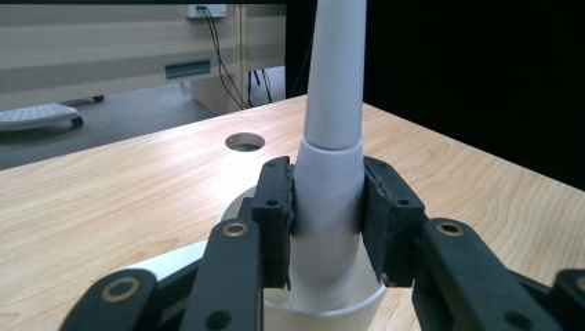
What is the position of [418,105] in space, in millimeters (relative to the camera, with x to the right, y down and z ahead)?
(451, -216, 1069)

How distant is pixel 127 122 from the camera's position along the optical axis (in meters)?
1.630

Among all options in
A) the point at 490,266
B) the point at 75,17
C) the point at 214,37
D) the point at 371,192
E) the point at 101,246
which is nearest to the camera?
the point at 490,266

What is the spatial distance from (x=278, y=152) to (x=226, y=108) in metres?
1.375

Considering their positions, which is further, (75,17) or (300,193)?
(75,17)

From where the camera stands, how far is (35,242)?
0.224m

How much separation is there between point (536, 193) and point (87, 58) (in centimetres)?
132.5

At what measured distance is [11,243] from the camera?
222 millimetres

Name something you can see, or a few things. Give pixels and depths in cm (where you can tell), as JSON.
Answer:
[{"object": "cup", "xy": [324, 313]}, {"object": "thick white handle", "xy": [330, 138], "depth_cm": 8.5}]

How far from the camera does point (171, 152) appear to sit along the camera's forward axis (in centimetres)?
34.3

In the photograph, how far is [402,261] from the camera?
78 millimetres

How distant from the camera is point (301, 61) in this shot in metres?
1.364

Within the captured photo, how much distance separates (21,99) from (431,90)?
1399 millimetres

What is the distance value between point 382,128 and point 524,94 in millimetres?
637

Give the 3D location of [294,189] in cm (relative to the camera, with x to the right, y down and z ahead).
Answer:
(0.1, 0.8, 9.5)

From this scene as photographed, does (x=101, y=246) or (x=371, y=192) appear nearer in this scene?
(x=371, y=192)

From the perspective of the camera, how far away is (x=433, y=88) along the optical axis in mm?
1005

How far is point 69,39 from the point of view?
101.7 centimetres
